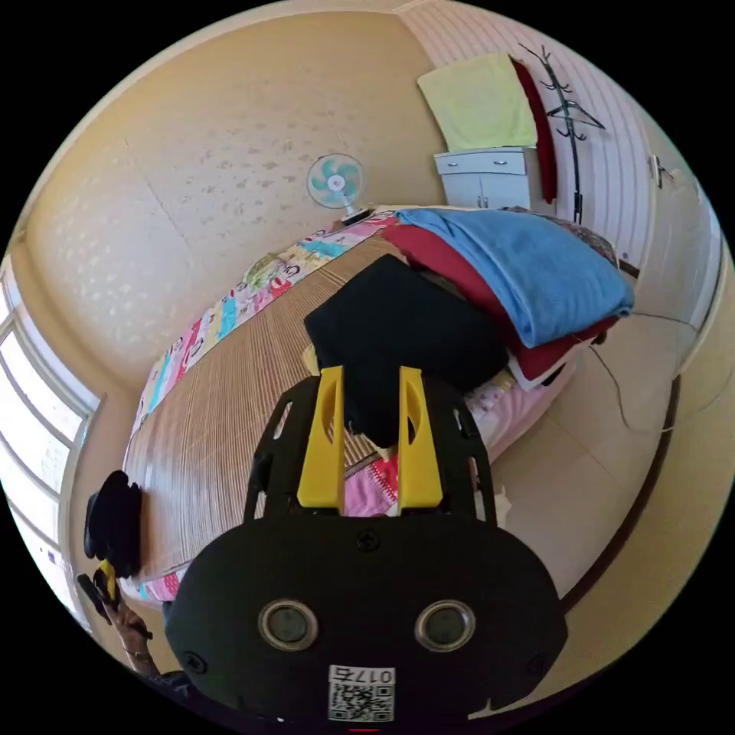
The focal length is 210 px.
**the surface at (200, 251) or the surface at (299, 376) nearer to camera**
Should be the surface at (299, 376).

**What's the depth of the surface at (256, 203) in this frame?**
Its depth is about 1.126 metres.

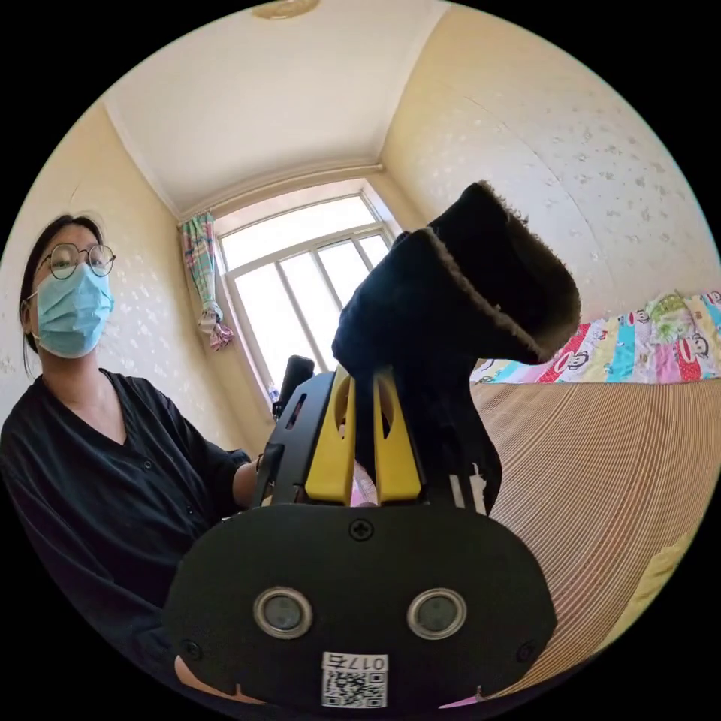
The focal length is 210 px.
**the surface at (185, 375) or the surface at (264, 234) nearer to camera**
Should be the surface at (185, 375).

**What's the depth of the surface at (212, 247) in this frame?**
Its depth is about 1.482 metres.

